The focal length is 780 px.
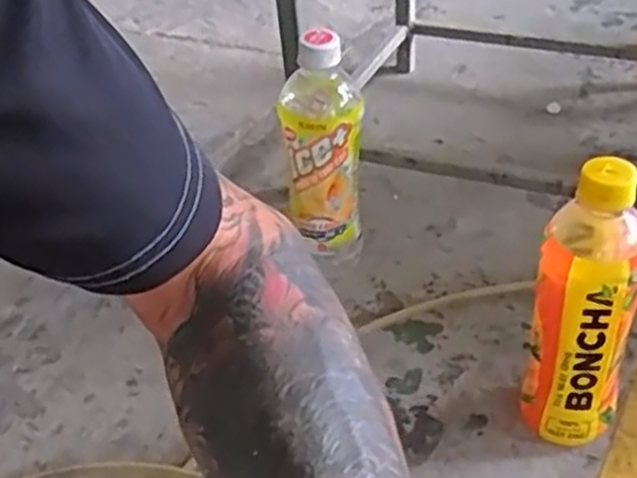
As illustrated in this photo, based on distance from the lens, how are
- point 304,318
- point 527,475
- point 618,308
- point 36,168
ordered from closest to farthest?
1. point 36,168
2. point 304,318
3. point 618,308
4. point 527,475

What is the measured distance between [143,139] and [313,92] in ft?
1.201

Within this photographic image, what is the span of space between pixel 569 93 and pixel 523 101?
59mm

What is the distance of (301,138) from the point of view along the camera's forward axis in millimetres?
596

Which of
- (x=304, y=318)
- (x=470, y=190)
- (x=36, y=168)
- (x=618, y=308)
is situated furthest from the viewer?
(x=470, y=190)

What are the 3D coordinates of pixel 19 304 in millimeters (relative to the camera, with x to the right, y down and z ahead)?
(-253, 56, 677)

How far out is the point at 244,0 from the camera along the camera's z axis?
1.168 meters

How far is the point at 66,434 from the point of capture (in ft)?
1.876

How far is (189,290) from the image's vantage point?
11.67 inches

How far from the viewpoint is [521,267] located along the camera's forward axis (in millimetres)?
666

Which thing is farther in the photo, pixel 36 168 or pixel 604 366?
pixel 604 366

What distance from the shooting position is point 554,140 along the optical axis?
823 millimetres

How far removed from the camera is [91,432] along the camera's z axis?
22.53 inches

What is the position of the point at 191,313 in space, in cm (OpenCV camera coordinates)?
(-4.8, 2.9, 30.0)

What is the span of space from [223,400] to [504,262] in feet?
1.459

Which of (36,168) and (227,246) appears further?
(227,246)

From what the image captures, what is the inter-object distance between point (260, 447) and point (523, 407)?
0.324 meters

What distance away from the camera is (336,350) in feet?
0.919

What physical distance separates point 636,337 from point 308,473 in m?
0.433

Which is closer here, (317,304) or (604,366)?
(317,304)

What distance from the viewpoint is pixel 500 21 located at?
105.9 cm

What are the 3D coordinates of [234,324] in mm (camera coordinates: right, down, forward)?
(-30, 31, 284)
